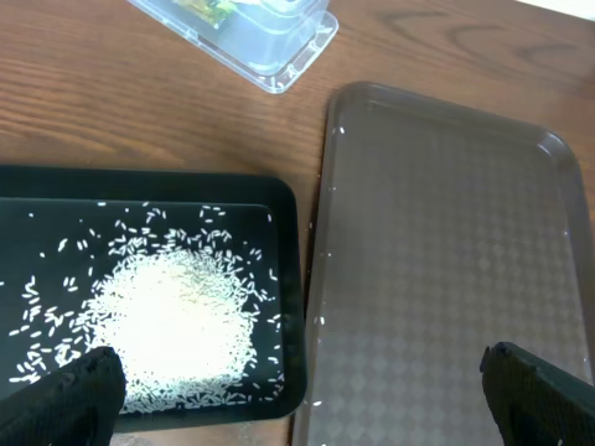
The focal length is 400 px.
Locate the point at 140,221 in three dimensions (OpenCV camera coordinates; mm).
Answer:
(-132, -2, 339)

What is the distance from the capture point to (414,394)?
1.104 feet

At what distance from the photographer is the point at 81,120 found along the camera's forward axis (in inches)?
14.34

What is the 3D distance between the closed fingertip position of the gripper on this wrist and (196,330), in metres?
0.241

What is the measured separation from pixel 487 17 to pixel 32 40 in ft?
1.803

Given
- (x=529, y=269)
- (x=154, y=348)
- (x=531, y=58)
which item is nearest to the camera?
(x=154, y=348)

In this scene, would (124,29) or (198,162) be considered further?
(124,29)

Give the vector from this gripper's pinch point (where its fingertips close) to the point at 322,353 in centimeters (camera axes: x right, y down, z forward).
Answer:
(2.1, 7.4, 23.7)

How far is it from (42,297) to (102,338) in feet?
0.179

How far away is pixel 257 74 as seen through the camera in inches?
16.54

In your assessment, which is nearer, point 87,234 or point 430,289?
point 87,234

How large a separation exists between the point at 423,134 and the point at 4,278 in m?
0.410

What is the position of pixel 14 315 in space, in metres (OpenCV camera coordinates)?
(-0.207, 0.067, 0.293)

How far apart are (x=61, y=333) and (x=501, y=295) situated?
385 mm

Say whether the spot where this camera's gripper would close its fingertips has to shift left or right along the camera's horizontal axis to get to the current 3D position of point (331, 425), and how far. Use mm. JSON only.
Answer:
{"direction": "right", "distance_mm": 27}

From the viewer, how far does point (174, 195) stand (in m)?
0.346

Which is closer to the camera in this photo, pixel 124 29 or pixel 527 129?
pixel 124 29

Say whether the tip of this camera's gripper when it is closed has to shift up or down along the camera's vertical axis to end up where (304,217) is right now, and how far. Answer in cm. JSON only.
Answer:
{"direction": "up", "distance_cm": 3.9}

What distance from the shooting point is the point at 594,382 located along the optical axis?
375 millimetres

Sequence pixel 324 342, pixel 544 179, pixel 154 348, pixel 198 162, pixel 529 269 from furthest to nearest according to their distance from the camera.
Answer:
pixel 544 179
pixel 529 269
pixel 198 162
pixel 324 342
pixel 154 348

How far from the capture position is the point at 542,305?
1.297 ft

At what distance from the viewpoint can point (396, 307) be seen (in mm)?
361

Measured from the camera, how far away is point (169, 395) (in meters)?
0.297

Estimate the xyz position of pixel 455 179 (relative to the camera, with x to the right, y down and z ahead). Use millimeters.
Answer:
(170, -47, 430)

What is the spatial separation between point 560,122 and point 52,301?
0.586 m

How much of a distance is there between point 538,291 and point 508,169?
14.0 cm

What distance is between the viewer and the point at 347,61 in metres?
0.461
